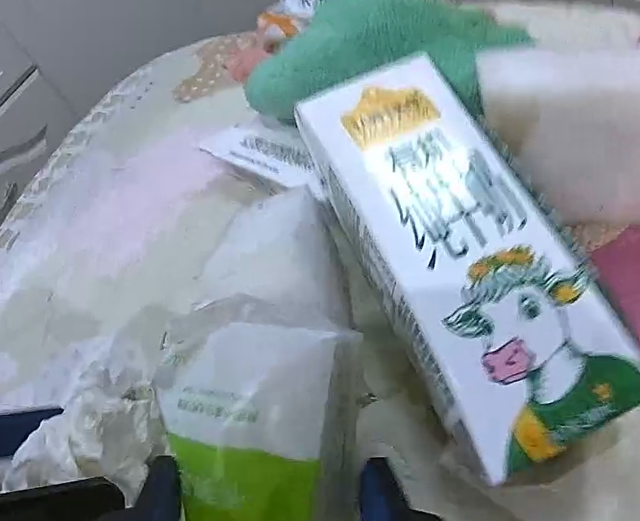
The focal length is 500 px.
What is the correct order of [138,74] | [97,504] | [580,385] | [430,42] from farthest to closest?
1. [138,74]
2. [430,42]
3. [97,504]
4. [580,385]

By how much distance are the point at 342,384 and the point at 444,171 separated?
0.179 feet

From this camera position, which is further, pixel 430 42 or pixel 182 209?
pixel 182 209

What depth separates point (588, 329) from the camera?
8.9cm

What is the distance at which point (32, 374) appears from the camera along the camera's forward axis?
0.192 meters

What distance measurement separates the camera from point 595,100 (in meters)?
0.115

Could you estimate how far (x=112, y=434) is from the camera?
4.41 inches

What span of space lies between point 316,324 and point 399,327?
0.086 ft

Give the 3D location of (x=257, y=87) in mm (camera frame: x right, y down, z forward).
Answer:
(-23, -68, 186)

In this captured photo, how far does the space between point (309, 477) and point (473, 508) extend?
49mm

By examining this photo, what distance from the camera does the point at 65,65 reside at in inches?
28.89

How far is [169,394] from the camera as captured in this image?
0.093 metres

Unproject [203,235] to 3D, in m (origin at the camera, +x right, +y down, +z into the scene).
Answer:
(-0.049, -0.011, 0.209)

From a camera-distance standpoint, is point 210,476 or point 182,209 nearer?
point 210,476

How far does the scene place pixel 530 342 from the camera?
0.299ft

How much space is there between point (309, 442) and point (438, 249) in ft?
0.158

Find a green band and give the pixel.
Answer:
[247,495]

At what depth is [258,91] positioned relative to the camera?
7.34 inches
